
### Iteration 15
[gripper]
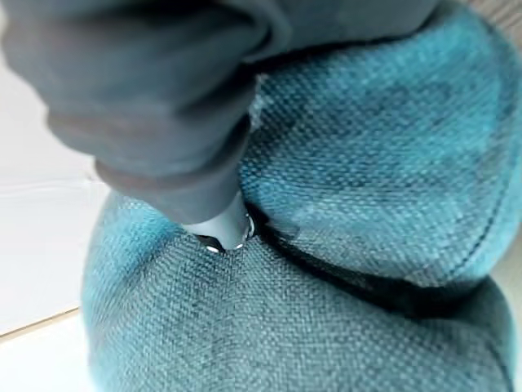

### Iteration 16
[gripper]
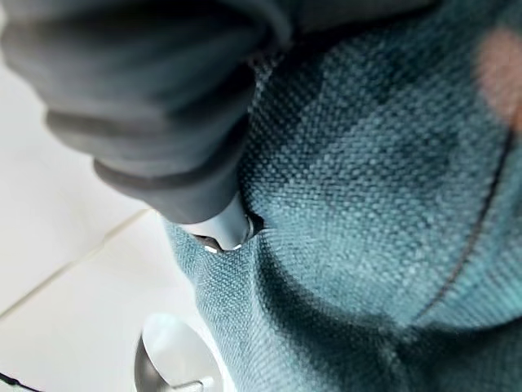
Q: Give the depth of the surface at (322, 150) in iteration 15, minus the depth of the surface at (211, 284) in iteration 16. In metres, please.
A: -0.038
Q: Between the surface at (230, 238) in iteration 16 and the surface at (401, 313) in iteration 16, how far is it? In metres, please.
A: 0.063
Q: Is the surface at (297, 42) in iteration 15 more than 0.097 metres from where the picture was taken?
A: no
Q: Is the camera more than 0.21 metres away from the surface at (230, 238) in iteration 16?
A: no
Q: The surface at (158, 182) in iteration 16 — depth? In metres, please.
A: 0.072
